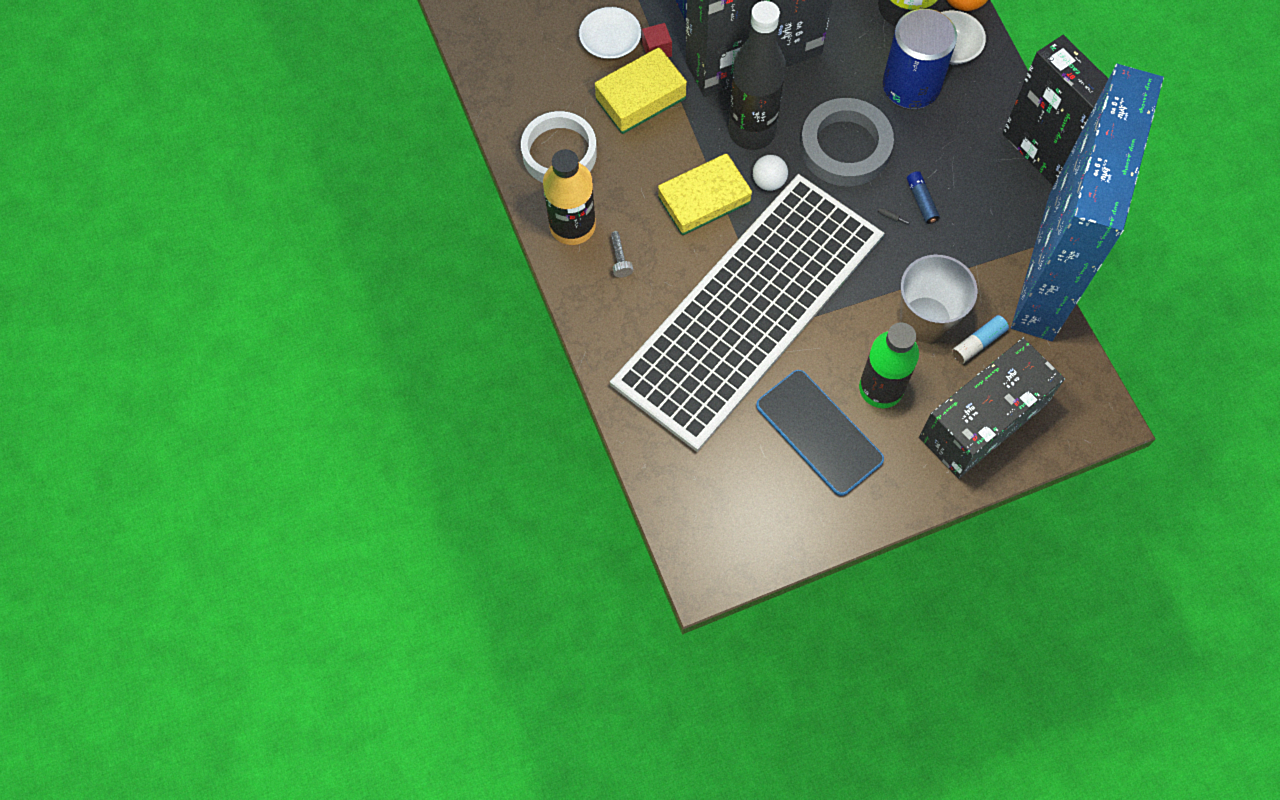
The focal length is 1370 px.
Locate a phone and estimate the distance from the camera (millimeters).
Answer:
(820,432), 1563 millimeters

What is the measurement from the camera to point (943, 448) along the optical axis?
1.53 metres

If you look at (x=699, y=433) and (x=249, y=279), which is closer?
(x=699, y=433)

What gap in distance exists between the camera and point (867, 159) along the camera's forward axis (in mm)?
1678

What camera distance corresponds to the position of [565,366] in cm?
243.6

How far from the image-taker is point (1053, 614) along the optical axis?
225.8 cm

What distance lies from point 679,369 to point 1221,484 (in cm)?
122.1

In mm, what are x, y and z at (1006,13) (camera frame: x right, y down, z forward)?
(722, -761, 2707)

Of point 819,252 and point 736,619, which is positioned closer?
point 819,252

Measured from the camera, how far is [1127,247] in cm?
251.0

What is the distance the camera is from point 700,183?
1.66m

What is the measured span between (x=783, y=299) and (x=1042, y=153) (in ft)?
1.21

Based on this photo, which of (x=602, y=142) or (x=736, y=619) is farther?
(x=736, y=619)

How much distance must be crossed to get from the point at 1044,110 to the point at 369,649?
134.5 cm

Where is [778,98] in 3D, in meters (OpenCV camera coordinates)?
(0.164, -0.358, 1.632)

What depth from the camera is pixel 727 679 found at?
2225 millimetres

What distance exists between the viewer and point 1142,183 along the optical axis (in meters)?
2.56

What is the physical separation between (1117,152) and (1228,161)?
4.417 ft
